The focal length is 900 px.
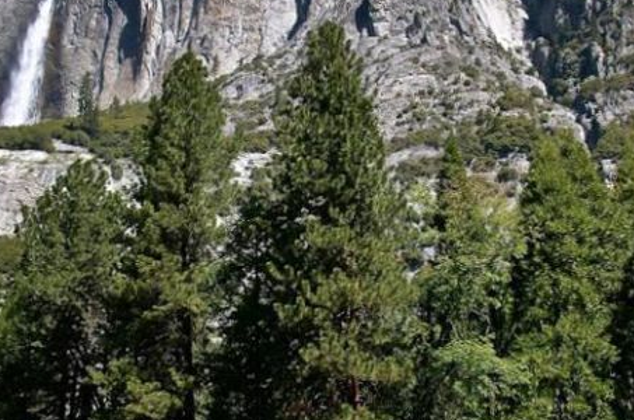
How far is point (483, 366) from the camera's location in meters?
28.7

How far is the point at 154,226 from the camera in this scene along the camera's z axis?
3035 centimetres

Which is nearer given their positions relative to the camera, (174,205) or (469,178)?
(174,205)

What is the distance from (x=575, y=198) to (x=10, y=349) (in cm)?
2400

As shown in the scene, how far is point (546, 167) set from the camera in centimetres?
3539

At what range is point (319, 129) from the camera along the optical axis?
30.3 metres

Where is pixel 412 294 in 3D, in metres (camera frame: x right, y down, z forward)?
(2.99, 2.68, 28.52)

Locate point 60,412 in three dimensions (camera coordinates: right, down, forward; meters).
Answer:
(-11.04, 8.70, 37.46)

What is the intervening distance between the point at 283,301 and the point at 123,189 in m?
11.7

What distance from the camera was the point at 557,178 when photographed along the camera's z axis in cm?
3482

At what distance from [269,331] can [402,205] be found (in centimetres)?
622

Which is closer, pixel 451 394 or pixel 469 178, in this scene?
pixel 451 394

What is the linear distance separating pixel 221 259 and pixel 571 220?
510 inches

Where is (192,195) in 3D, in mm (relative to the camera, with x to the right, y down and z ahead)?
(-4435, -528, 31670)

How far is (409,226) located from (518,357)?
5738 millimetres

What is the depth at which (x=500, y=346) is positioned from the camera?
1326 inches

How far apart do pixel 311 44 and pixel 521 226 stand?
1049 centimetres

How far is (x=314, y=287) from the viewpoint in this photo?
92.0 feet

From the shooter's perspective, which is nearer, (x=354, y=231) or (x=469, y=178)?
(x=354, y=231)

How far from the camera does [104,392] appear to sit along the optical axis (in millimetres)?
30677

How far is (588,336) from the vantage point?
30.9m
